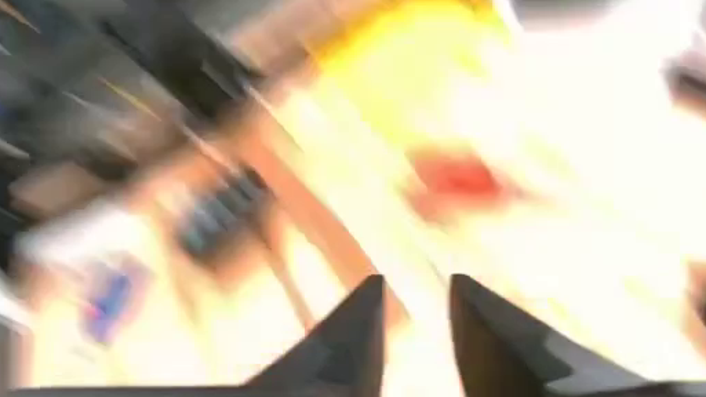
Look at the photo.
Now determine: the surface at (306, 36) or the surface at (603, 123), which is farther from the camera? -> the surface at (306, 36)
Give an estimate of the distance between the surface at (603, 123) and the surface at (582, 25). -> ~14.0 cm
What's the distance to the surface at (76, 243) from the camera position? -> ~57.4 cm
